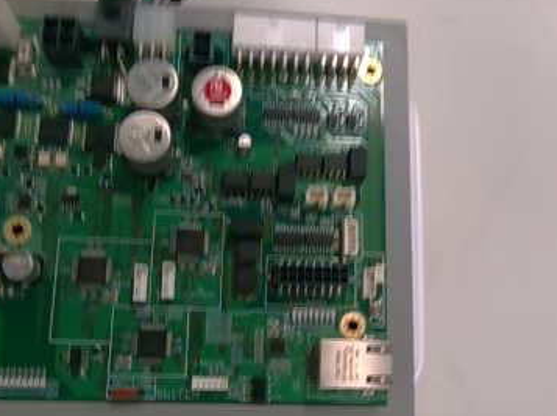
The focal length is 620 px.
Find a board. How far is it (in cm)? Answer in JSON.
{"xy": [270, 253], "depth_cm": 22.3}
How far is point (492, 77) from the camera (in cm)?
42.5
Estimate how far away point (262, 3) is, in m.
0.420
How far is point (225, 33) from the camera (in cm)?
23.8
